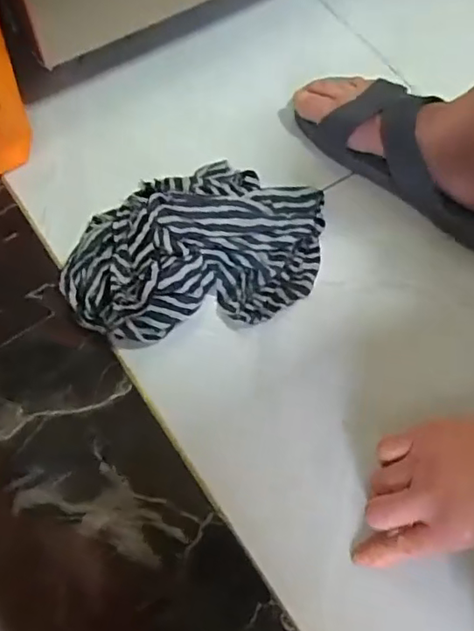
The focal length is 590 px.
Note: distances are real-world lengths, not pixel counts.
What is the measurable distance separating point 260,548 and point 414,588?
11.1cm

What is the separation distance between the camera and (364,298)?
1.654ft

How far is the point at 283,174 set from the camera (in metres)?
0.57

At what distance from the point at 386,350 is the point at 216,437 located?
0.16m

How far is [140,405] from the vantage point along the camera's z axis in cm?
45.5

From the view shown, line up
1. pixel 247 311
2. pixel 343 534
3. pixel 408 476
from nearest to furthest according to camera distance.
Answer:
pixel 408 476, pixel 343 534, pixel 247 311

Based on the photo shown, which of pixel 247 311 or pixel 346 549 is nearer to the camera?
pixel 346 549

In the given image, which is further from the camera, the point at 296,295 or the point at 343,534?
the point at 296,295

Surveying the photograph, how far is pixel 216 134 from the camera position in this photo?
1.897ft

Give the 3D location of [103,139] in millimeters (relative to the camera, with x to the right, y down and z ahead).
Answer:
(-128, -169, 558)

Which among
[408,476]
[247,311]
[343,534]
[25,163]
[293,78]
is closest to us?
[408,476]

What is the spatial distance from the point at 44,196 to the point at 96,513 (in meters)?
0.28

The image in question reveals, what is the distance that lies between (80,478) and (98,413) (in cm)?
4.9

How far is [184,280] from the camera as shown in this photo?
456 millimetres

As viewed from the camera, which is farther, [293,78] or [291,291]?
[293,78]

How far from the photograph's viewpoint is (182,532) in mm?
420

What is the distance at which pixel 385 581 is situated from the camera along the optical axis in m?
0.42

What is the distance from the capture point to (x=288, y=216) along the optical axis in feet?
1.67

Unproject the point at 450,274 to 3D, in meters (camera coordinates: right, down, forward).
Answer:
(0.187, -0.036, 0.518)

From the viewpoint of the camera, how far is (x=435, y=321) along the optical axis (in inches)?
19.63

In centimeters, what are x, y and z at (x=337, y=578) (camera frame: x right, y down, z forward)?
(7.1, 18.6, 41.8)

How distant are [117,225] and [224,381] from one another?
15.7 cm

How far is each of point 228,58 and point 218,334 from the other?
0.30 m
